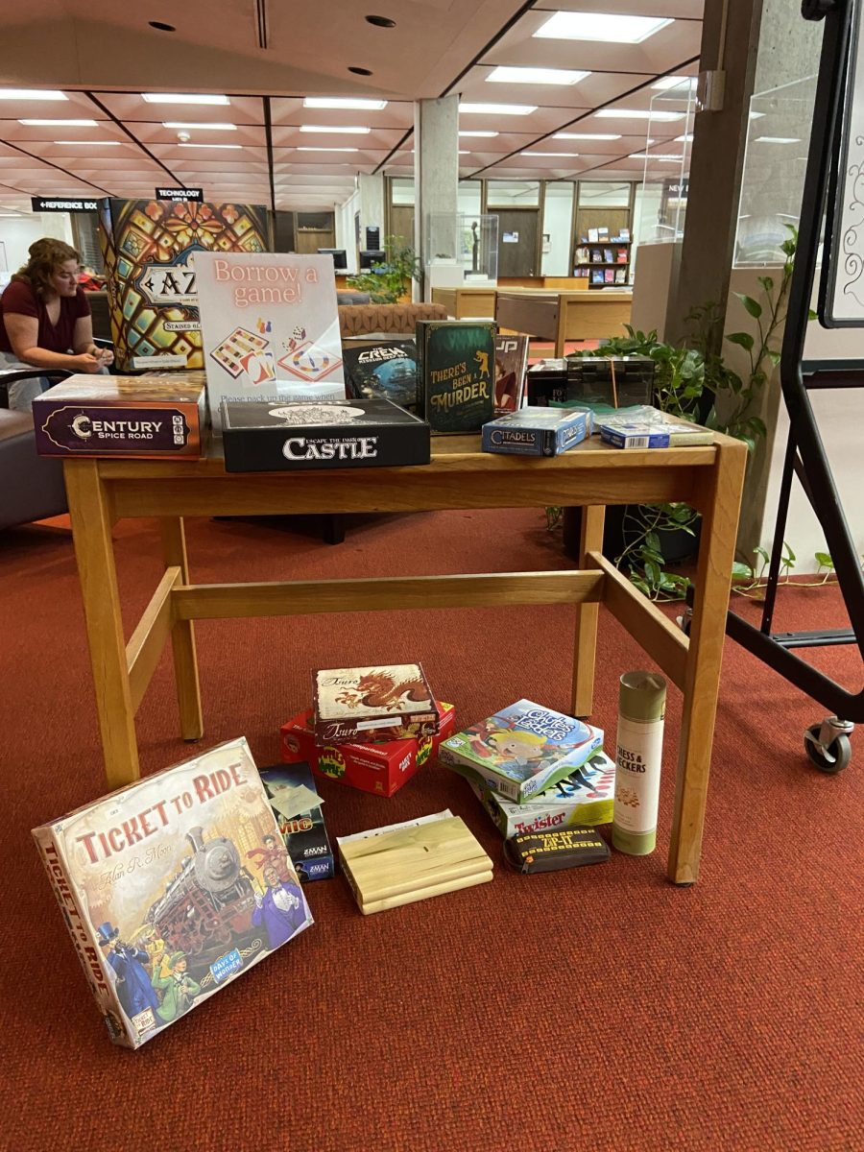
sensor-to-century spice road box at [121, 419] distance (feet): 5
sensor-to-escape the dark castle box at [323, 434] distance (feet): 5
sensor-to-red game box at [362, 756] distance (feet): 7
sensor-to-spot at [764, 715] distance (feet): 8
